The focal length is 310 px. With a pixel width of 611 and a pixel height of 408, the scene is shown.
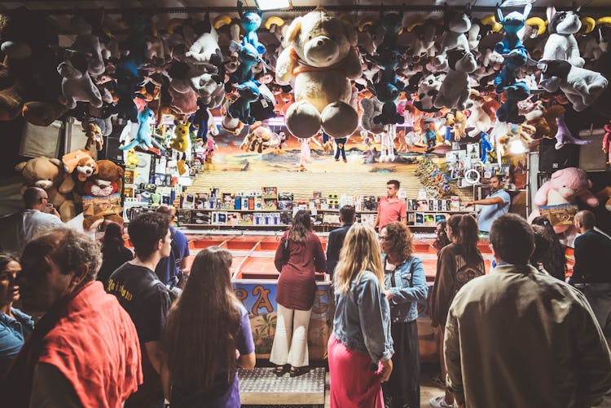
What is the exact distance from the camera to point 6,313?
5.10 feet

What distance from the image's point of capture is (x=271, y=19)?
2.07 m

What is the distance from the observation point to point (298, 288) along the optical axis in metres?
2.99

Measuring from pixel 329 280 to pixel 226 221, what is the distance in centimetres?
458

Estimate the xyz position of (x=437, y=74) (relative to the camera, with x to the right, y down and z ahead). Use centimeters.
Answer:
(120, -117, 279)

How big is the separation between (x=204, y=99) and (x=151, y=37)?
58cm

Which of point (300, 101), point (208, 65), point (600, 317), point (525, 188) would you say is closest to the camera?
point (300, 101)

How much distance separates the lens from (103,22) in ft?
7.06

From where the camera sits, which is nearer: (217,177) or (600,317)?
(600,317)

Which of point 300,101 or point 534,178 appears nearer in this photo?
point 300,101

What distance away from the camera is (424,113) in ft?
11.9

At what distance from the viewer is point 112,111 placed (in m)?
2.21

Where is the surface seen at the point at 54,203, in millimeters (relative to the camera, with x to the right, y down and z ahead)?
(-3674, -6, 4492)

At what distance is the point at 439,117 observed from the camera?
3551mm

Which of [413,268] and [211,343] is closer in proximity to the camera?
[211,343]

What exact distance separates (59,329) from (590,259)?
3.95 m

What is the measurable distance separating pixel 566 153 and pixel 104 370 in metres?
5.15

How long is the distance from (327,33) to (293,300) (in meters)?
2.31

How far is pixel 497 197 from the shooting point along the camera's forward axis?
16.9ft

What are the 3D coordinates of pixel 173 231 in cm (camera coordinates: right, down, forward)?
(-134, 28, 313)

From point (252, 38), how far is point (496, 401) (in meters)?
2.37

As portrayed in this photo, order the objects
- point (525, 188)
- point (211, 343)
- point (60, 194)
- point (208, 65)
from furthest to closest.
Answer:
point (525, 188) → point (60, 194) → point (208, 65) → point (211, 343)

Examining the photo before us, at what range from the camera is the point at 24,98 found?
1996mm
